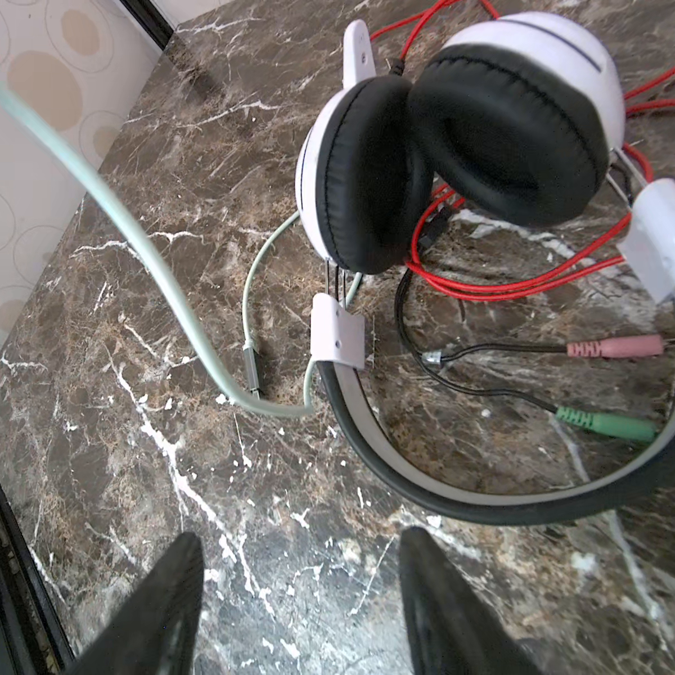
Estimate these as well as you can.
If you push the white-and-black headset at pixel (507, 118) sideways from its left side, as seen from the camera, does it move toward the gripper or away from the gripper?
Away from the gripper.
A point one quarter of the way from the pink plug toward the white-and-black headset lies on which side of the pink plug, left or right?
Left.
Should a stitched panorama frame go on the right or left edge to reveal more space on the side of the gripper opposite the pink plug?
Left.
